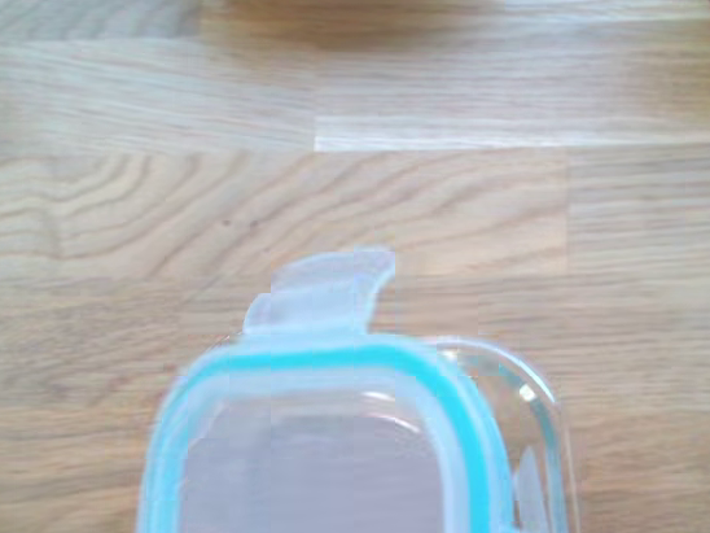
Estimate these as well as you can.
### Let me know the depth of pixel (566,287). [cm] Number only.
29.5

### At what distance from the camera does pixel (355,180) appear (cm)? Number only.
31.2

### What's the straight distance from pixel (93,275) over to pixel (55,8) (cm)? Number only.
12.1

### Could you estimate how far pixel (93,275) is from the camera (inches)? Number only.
12.4

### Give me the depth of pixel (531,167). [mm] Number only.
306

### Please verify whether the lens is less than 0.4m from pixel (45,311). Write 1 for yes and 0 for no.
1

